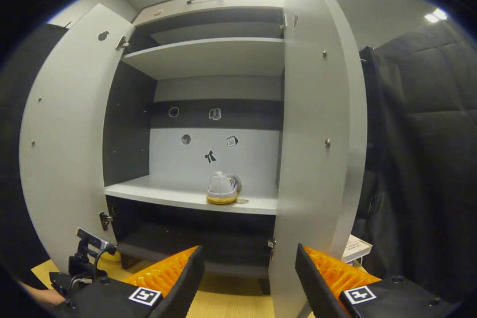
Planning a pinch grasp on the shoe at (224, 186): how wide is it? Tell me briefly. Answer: About 6.4 cm.
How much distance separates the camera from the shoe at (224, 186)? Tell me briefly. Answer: 38.2 cm, roughly.
